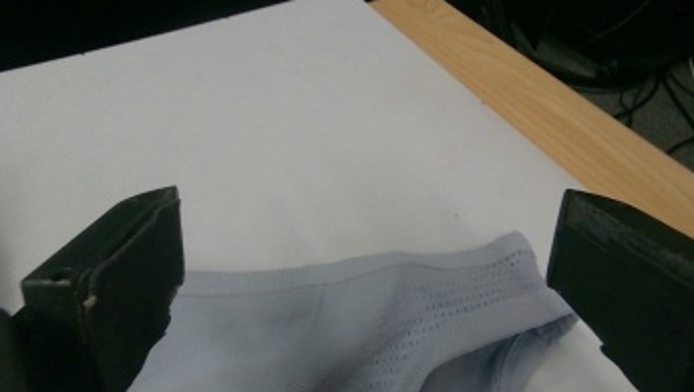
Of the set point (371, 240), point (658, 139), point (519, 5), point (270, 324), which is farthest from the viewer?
point (519, 5)

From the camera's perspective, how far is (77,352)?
60 millimetres

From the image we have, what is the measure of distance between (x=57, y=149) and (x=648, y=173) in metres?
0.40

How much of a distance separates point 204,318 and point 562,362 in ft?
0.52

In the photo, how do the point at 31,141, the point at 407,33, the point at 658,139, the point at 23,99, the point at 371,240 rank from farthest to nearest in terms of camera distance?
the point at 658,139
the point at 407,33
the point at 23,99
the point at 31,141
the point at 371,240

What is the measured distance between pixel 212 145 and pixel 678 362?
0.863 feet

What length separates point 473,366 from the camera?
0.18m

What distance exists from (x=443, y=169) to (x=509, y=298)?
109 mm

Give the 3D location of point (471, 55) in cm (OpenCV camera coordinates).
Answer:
(11.1, -12.6, 39.4)

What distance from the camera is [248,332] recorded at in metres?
0.16

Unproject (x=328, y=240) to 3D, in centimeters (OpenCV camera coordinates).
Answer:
(-1.0, 2.4, 24.0)

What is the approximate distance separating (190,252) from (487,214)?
0.17 m

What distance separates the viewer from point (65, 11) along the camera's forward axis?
0.44 metres

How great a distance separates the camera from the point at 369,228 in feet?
0.81

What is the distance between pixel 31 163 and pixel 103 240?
258 mm

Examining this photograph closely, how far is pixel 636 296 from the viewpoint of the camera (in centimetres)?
7.4

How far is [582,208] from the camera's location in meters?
0.09

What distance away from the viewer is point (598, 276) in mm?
82

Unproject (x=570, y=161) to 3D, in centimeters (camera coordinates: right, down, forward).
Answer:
(15.6, -2.4, 31.4)

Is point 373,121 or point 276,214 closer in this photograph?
point 276,214

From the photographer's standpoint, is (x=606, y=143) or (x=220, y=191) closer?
(x=220, y=191)

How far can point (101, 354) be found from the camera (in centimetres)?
6.2

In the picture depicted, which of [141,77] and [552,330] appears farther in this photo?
[141,77]
